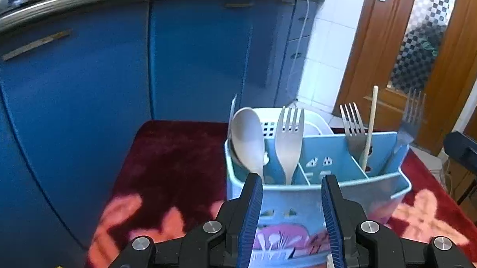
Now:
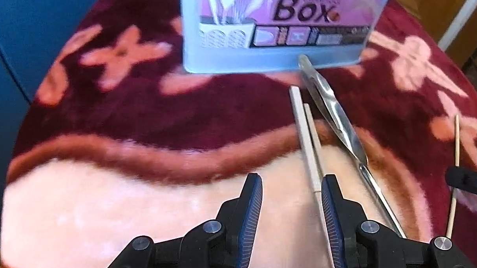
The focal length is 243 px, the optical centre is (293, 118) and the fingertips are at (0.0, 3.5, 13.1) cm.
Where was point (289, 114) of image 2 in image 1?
out of view
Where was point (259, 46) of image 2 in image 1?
[296, 257]
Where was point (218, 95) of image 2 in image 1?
out of view
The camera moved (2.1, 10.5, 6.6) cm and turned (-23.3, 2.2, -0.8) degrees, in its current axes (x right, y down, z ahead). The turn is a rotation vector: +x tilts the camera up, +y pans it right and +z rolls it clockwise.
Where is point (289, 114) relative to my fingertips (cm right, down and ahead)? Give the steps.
Same point in image 1: out of view, so can't triangulate
Depth by eye ~ 18.9 cm
Right of the camera = (x - centre x) * depth / focal length = (289 - 293) * 18.9 / 243 = -0.3 cm
Down from the camera = (y - centre y) * depth / focal length = (114 - 118) * 18.9 / 243 = -0.3 cm
From the fingertips = (right, down, depth) - fingertips = (-0.3, -0.3, 18.9) - (0.0, 3.5, 13.1) = (-0.3, -3.8, 5.8) cm
Between the fingers? no
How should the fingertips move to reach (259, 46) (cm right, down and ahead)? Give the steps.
Same point in image 1: (296, 257)
Lens distortion: too large to triangulate
Depth by eye ~ 19.7 cm
Right of the camera ~ -2.9 cm
Down from the camera ~ -6.0 cm
From the fingertips = (right, down, depth) - fingertips = (-2.9, -6.0, 19.7) - (0.0, 3.5, 13.1) = (-2.9, -9.5, 6.6) cm
Between the fingers? no
